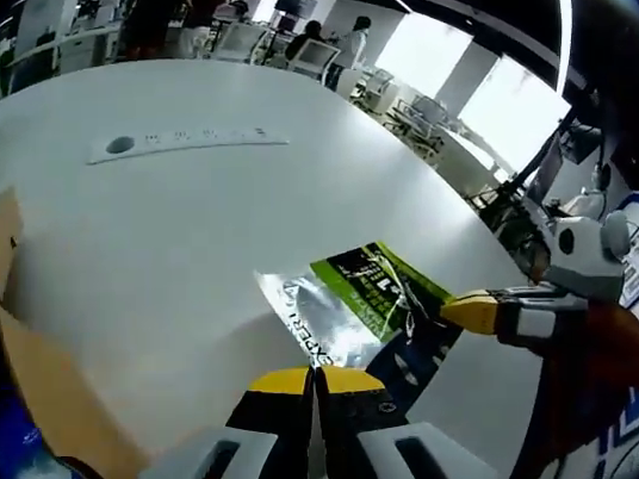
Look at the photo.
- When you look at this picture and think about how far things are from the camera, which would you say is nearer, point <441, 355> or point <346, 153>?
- Point <441, 355>
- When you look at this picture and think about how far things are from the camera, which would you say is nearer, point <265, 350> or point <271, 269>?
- Point <265, 350>
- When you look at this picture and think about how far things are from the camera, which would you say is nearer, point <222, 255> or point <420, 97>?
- Point <222, 255>
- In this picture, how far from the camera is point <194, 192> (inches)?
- 9.0 inches
